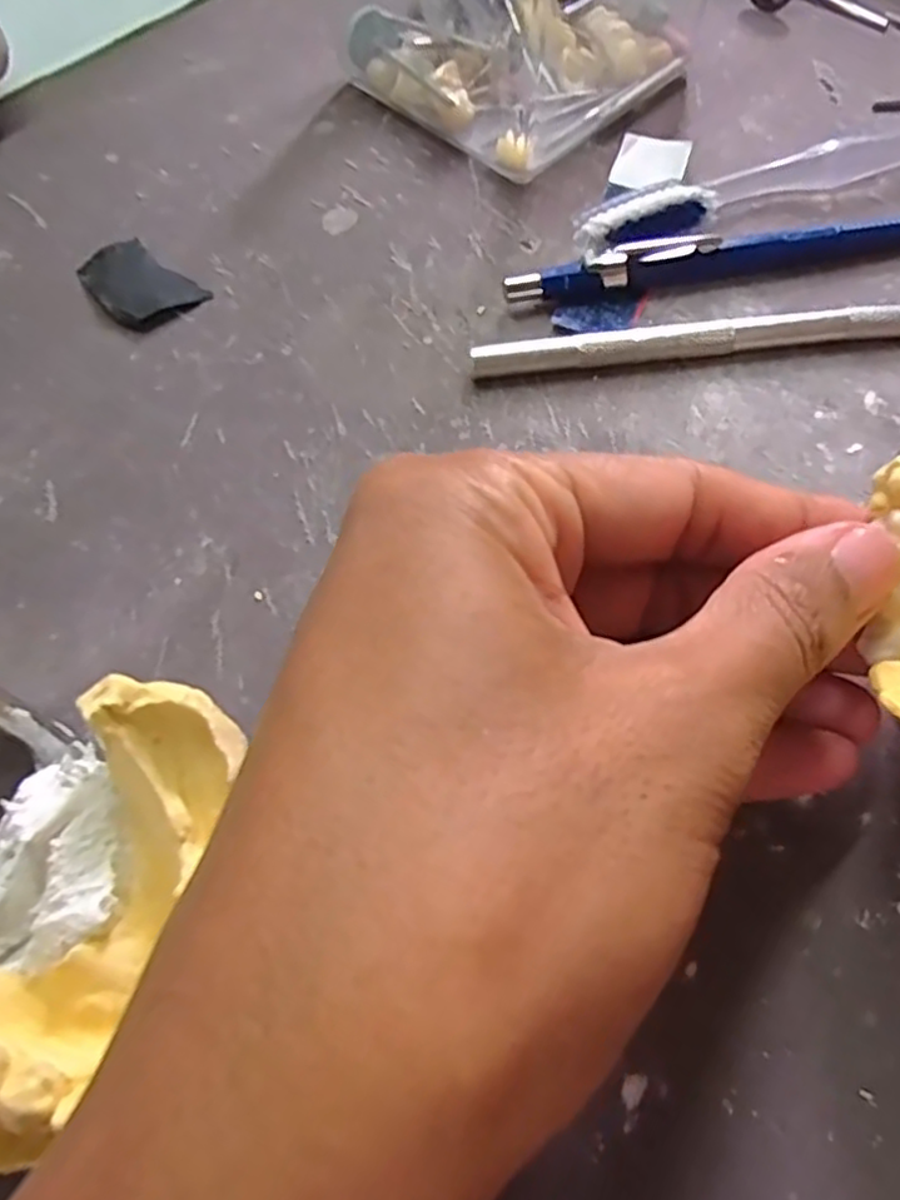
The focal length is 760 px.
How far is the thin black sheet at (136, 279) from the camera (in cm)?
20.6
